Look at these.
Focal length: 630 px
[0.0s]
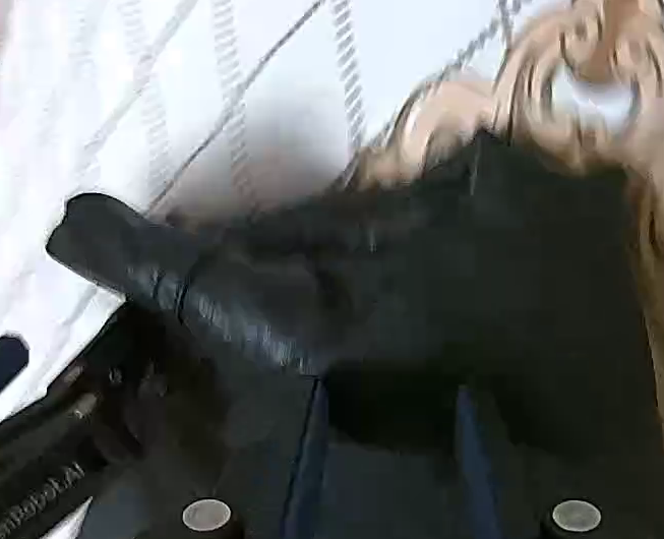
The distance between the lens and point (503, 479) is 85 millimetres.
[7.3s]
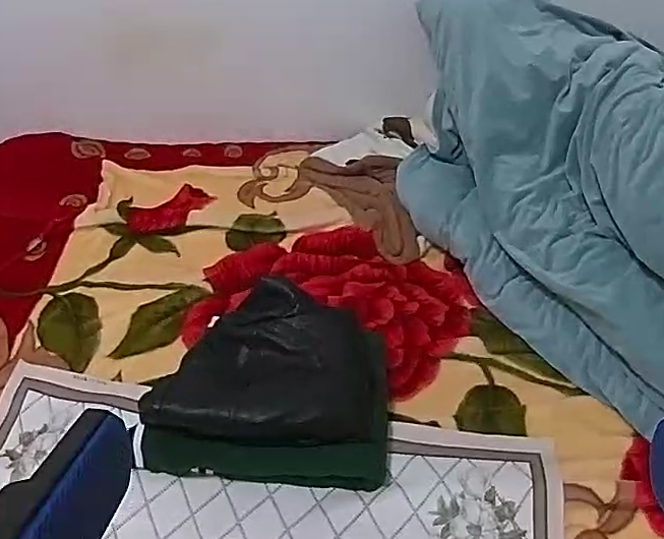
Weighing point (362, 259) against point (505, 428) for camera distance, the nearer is point (505, 428).
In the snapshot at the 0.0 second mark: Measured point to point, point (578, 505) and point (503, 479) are 12 millimetres apart.
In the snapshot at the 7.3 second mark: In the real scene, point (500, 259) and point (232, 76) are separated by 748 millimetres, point to point.
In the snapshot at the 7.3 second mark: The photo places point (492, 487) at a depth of 1010 millimetres.
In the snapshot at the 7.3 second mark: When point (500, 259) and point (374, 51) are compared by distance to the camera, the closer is point (500, 259).
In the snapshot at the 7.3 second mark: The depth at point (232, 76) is 1408 millimetres.
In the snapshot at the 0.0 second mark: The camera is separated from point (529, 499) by 80 millimetres.
